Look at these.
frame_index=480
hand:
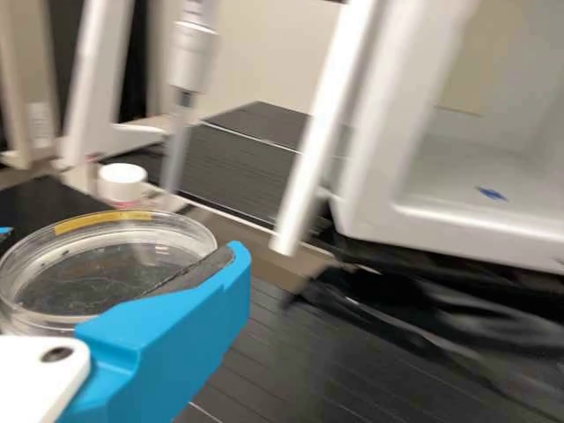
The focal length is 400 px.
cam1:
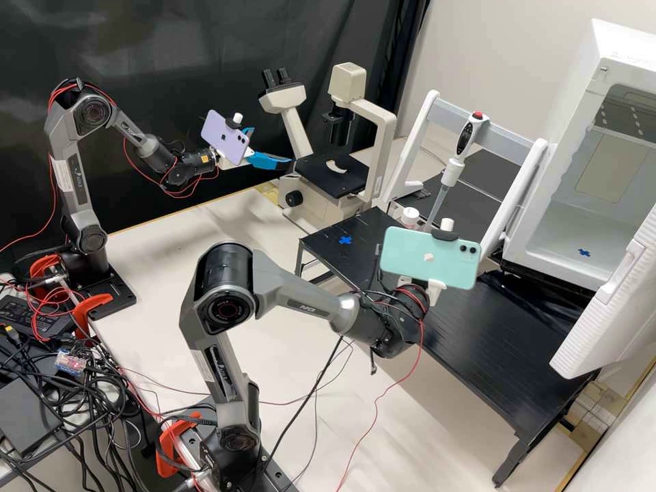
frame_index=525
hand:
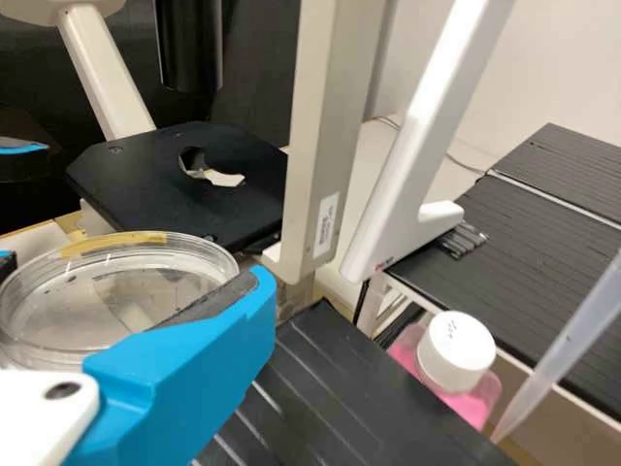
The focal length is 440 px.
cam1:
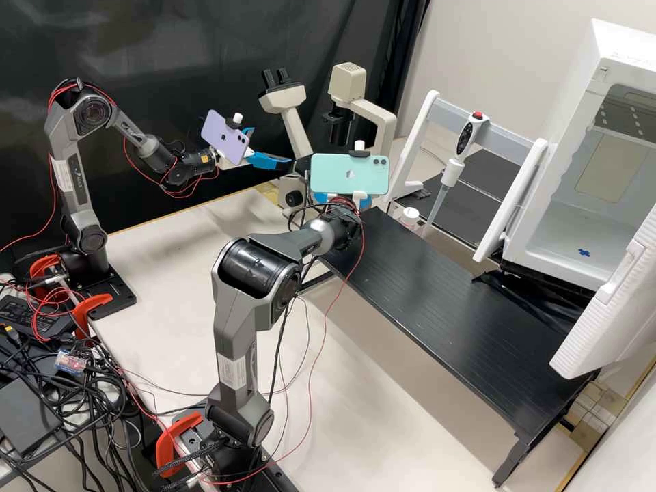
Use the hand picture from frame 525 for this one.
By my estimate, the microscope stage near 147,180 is 379 mm from the camera.
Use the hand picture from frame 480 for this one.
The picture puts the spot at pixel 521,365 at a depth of 334 mm.
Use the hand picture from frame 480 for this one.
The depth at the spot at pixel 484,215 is 359 mm.
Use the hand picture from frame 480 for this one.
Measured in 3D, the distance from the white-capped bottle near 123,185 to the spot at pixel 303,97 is 734 mm.
